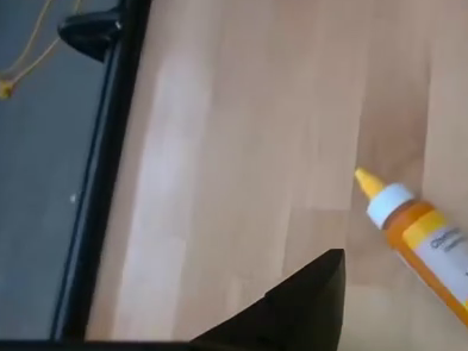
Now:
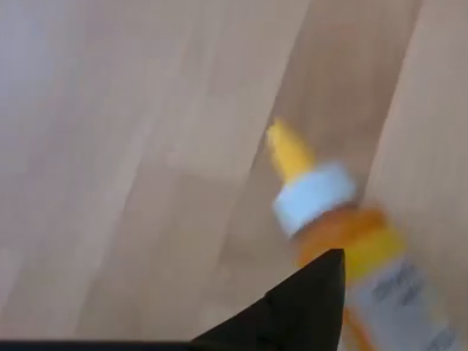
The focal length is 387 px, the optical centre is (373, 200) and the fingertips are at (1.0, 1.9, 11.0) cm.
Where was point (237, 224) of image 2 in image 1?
[351, 232]
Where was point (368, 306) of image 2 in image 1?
[429, 254]
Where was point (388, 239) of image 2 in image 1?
[437, 217]
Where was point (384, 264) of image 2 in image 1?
[435, 230]
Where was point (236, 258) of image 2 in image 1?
[354, 252]
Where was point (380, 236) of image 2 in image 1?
[431, 215]
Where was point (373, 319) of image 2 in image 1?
[431, 260]
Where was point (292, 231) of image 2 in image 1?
[380, 226]
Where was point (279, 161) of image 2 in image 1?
[364, 189]
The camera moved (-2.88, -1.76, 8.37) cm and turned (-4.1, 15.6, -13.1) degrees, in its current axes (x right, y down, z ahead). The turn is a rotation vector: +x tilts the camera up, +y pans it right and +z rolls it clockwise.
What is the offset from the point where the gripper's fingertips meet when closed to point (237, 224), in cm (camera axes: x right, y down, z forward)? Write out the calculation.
In image 1: (351, 232)
Lens distortion: small
With the camera's turn undone = (351, 232) rotated by (4.1, -15.6, 13.1) degrees = (238, 187)
Disparity in y = 187 − 224 = -37 px
Pixels from centre = 187 − 200 = -13 px
Depth = (focal length × move down − pixels from centre × move ahead) ÷ disparity = (387 × (-1.76) − (-13) × 8.37) ÷ (-37) = (-681.12 − (-108.81)) ÷ (-37) = -572.31 ÷ (-37) = 15.5 cm
Right of the camera = (x − centre x) × depth ÷ focal length = (237 − 373) × 15.5 ÷ 387 = -5.4 cm
Down from the camera = (y − centre y) × depth ÷ focal length = (224 − 200) × 15.5 ÷ 387 = 1.0 cm
From the fingertips = (right, down, depth) − fingertips = (-5.4, 1.0, 15.5) − (1.0, 1.9, 11.0) = (-6.4, -0.9, 4.5) cm
Between the fingers? no
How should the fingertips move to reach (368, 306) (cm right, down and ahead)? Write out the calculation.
In image 1: (429, 254)
Lens distortion: small
With the camera's turn undone = (429, 254) rotated by (4.1, -15.6, 13.1) degrees = (313, 225)
Disparity in y = 225 − 306 = -81 px
Pixels from centre = 225 − 200 = 25 px
Depth = (focal length × move down − pixels from centre × move ahead) ÷ disparity = (387 × (-1.76) − 25 × 8.37) ÷ (-81) = (-681.12 − 209.25) ÷ (-81) = -890.37 ÷ (-81) = 11.0 cm
Right of the camera = (x − centre x) × depth ÷ focal length = (368 − 373) × 11.0 ÷ 387 = -0.1 cm
Down from the camera = (y − centre y) × depth ÷ focal length = (306 − 200) × 11.0 ÷ 387 = 3.0 cm
From the fingertips = (right, down, depth) − fingertips = (-0.1, 3.0, 11.0) − (1.0, 1.9, 11.0) = (-1.1, 1.1, 0.0) cm
Between the fingers? maybe
